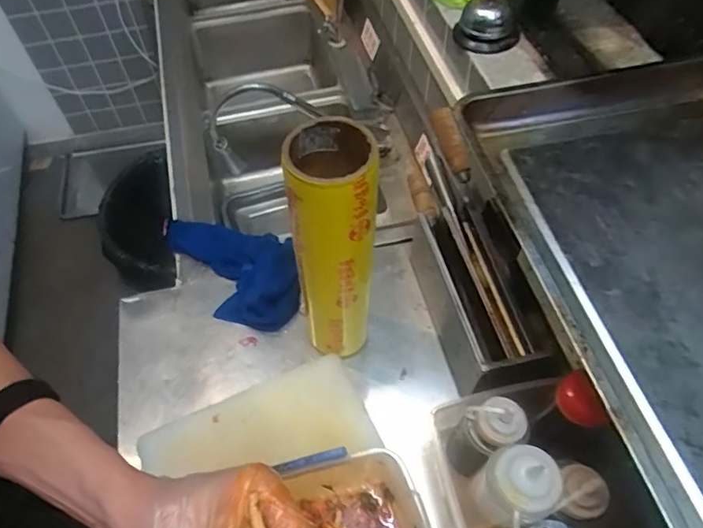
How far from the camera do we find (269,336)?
75.8 centimetres

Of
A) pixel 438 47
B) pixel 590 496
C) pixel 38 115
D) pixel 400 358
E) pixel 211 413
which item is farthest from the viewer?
pixel 38 115

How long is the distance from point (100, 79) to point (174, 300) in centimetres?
140.5

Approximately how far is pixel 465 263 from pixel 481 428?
25.3 centimetres

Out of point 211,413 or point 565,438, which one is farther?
point 211,413

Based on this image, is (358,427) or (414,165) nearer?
(358,427)

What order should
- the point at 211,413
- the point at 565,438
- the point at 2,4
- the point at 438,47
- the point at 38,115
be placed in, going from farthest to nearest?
the point at 38,115 > the point at 2,4 > the point at 438,47 > the point at 211,413 > the point at 565,438

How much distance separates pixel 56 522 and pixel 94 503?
11.6 centimetres

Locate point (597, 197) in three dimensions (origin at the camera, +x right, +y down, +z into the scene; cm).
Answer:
(27.2, -7.3, 58.3)

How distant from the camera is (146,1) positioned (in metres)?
1.383

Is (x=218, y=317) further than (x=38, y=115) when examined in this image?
No

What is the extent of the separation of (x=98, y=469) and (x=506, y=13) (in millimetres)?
699

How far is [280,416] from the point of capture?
26.56 inches

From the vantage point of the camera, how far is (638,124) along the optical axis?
643 mm

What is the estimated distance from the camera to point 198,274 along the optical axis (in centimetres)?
81.8

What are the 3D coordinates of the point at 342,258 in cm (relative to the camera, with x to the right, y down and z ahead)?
(-1.0, -0.6, 54.1)

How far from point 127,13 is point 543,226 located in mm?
1606

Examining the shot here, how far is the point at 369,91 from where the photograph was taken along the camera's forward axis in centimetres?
104.0

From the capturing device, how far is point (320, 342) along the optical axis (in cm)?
70.8

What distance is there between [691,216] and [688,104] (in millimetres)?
178

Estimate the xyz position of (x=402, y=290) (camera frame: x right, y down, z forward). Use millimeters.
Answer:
(80, 43, 809)

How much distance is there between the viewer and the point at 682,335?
0.481 meters

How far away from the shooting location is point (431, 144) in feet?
2.949
